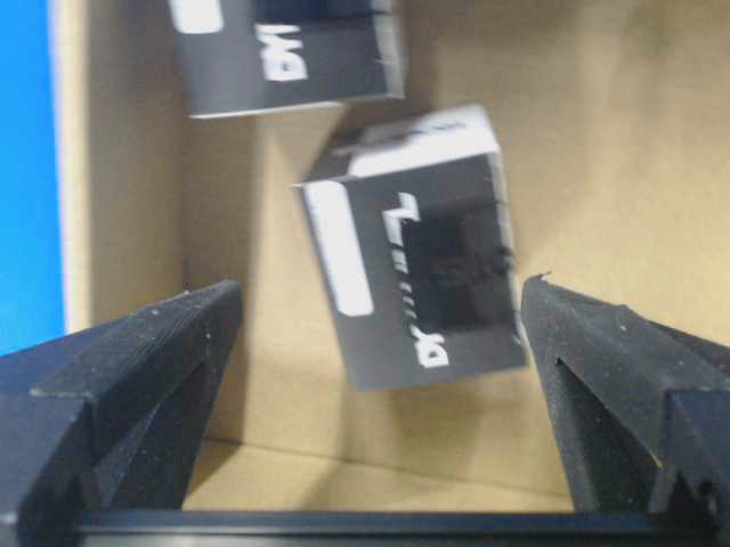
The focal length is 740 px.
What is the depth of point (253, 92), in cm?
17.1
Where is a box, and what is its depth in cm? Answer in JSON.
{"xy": [406, 196], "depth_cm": 17.5}
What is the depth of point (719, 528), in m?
0.082
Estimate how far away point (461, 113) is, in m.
0.211
